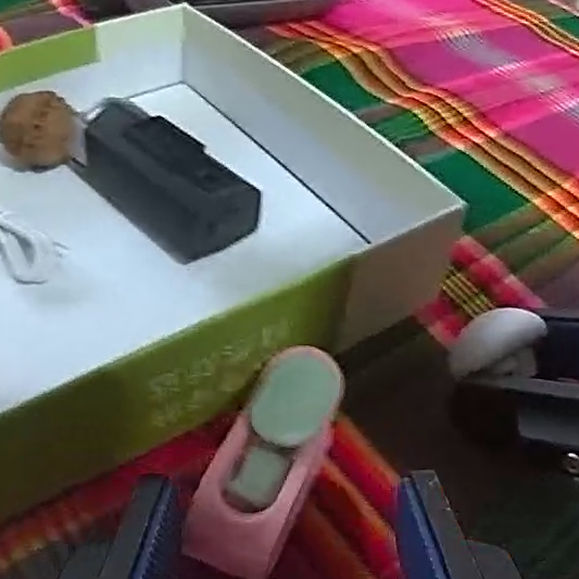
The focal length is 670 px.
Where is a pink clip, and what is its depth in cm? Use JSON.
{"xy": [241, 543], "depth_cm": 12.1}
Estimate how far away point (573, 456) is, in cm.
12.2
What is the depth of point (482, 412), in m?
0.150
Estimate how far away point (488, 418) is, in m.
0.149
